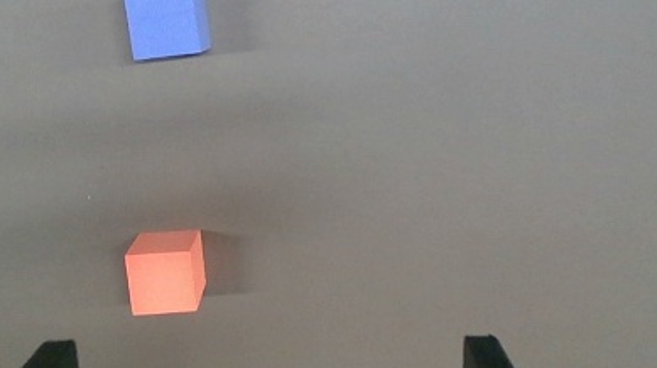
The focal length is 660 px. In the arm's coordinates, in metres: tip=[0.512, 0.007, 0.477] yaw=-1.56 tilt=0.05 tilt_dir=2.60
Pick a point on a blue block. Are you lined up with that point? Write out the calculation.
Blue block: at (166, 16)
Spot straight below the gripper: (311, 94)
Offset right in the image ≈ -0.123 m
Offset up in the image ≈ 0.078 m
Image right, in the arm's axes = (cos(yaw), sin(yaw)) = (cos(-1.56), sin(-1.56)) = (0.011, -1.000)
Image up, in the arm's axes = (-sin(yaw), cos(yaw)) = (1.000, 0.011)
Move = offset right × image right + offset up × image up = -0.123 × (0.011, -1.000) + 0.078 × (1.000, 0.011) = (0.077, 0.124) m
New position = tip + move = (0.512, 0.007) + (0.077, 0.124) = (0.589, 0.131) m
Length of the move = √(0.077² + 0.124²) = 0.146 m
Lined up (within 0.02 m)? 0.146 ≥ 0.02, so no
